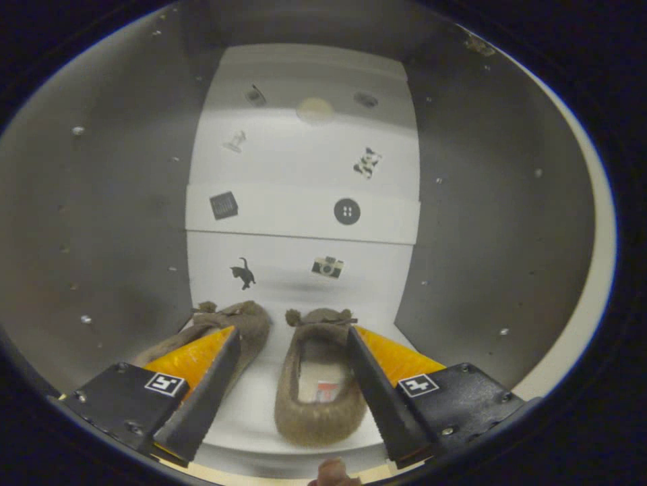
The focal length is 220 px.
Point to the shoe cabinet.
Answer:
(97, 223)

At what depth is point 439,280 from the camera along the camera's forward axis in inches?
9.76

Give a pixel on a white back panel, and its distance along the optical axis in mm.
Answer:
(302, 162), 270 mm

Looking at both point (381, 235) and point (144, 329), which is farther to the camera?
point (381, 235)

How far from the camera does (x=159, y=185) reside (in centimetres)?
18.2

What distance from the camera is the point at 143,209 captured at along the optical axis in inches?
6.32

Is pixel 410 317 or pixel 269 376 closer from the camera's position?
pixel 269 376

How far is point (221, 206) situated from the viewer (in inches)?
10.35

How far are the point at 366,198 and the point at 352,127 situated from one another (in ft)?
0.400

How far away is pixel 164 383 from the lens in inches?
2.01

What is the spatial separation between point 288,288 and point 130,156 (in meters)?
0.269

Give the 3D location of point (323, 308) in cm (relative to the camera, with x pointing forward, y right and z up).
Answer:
(30.1, 0.2, -10.8)

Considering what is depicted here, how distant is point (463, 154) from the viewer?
200 mm

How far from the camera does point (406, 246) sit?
0.312 metres

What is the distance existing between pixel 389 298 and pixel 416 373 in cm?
24.9

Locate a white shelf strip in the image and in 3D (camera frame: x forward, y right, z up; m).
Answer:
(299,212), at (0.280, -0.031, 0.045)

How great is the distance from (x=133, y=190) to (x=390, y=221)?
0.317 metres

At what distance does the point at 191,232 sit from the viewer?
0.261 m

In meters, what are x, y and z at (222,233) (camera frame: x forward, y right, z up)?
(0.269, -0.134, 0.014)

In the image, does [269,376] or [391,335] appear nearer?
[269,376]
